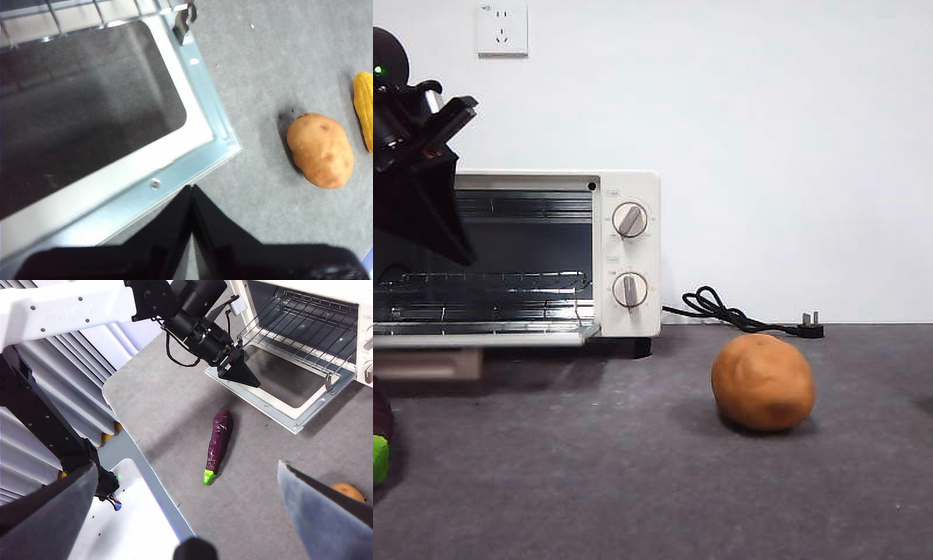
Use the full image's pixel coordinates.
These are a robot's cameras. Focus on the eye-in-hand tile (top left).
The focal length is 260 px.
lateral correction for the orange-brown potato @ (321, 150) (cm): right 14.0
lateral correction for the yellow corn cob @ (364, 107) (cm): right 25.7
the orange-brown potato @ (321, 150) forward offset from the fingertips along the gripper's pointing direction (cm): 16.2
